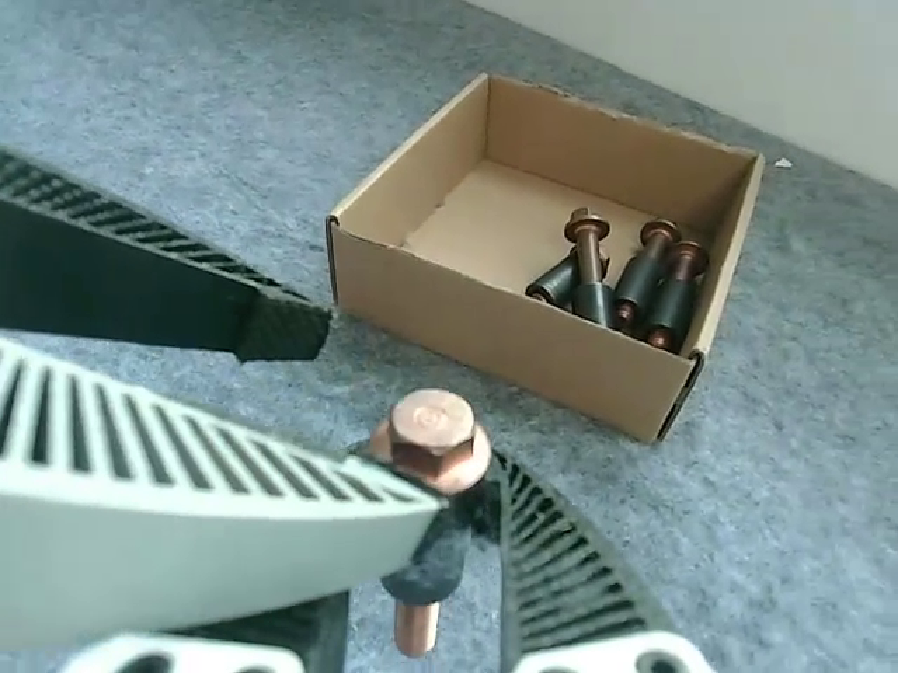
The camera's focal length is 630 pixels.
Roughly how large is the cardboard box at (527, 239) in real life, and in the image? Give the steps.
Actual span ≈ 15.2 cm
Edges: (361, 184), (723, 304)
Apparent span = sqrt((723 - 361)^2 + (304 - 184)^2) = 381 px
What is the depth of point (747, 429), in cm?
25.8
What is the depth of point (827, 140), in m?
0.410
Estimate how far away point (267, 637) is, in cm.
7.7
